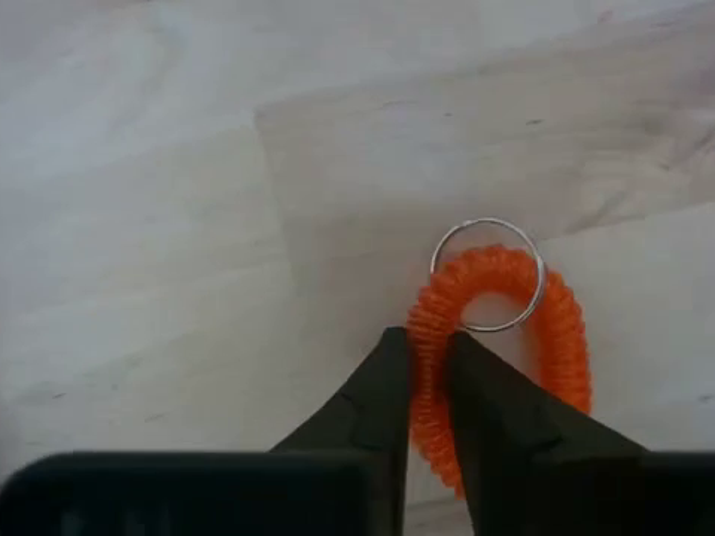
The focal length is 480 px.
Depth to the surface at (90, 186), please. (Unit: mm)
102 mm

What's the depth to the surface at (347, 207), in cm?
9.9 cm

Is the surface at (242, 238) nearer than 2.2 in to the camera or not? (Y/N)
N

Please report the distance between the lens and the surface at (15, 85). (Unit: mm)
101 mm

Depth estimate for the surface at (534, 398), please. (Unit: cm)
7.2 cm

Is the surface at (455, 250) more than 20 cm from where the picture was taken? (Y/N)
N

